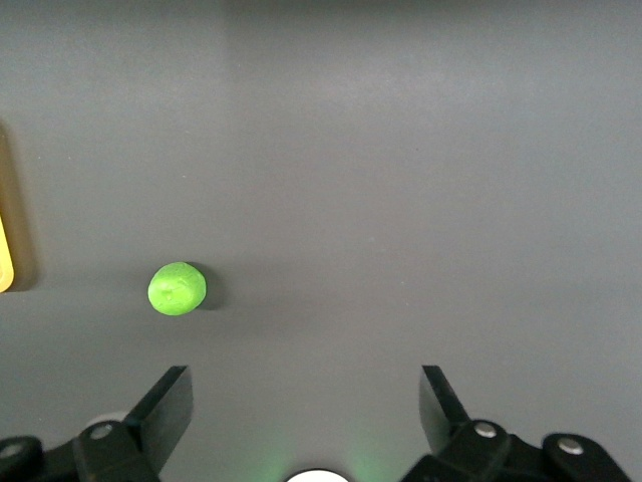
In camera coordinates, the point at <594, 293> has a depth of 62.7 centimeters.
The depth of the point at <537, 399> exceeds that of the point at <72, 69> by 14.4 centimeters.
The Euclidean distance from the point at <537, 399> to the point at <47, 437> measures 85.4 centimeters.
